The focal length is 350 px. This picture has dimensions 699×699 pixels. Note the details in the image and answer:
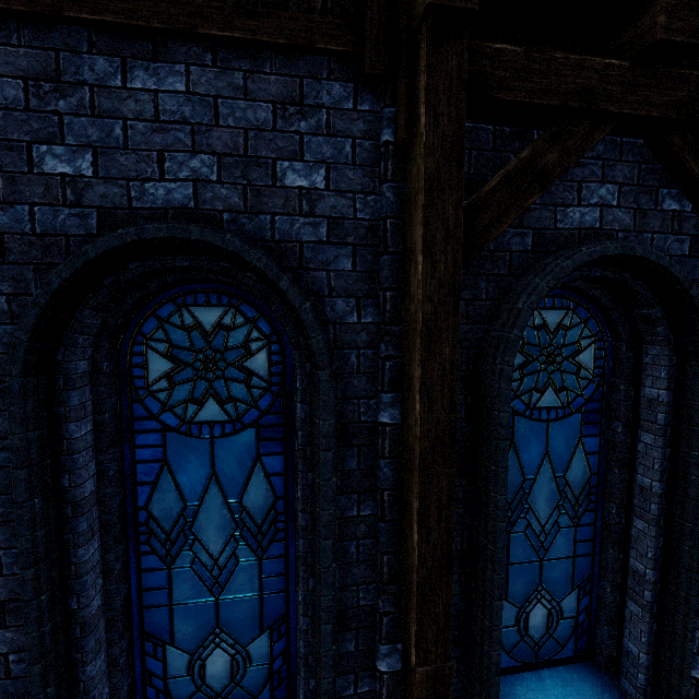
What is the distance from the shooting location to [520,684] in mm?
3350

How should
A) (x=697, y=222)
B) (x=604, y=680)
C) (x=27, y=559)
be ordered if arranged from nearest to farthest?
(x=27, y=559) → (x=697, y=222) → (x=604, y=680)

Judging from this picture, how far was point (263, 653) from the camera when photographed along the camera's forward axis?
3.00m

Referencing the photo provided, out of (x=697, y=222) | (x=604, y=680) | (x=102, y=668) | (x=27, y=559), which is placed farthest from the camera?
(x=604, y=680)

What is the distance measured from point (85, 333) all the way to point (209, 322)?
77 centimetres

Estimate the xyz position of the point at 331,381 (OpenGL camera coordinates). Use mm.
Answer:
(-116, -207, -2248)

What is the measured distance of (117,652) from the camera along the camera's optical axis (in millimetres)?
2697

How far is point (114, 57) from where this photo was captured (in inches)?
83.7

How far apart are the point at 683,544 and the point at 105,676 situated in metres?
4.57

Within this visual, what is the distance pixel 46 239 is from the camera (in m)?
2.14

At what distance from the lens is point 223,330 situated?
8.98ft

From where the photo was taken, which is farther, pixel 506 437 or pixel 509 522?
pixel 509 522

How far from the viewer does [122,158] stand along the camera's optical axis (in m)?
2.18

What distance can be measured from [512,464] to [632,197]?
2438 mm

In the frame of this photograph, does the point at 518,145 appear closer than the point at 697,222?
Yes

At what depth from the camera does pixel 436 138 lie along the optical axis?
205 centimetres

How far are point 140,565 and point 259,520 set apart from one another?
38.2 inches

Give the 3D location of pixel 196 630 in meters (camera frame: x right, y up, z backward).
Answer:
(-1.27, -2.33, -2.89)

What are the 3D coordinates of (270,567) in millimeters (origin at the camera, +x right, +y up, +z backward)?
(-669, -1840, -2951)

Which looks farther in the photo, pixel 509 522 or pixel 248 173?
pixel 509 522

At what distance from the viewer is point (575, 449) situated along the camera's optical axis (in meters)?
3.34

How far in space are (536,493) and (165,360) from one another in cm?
349

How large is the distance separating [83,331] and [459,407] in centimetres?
261
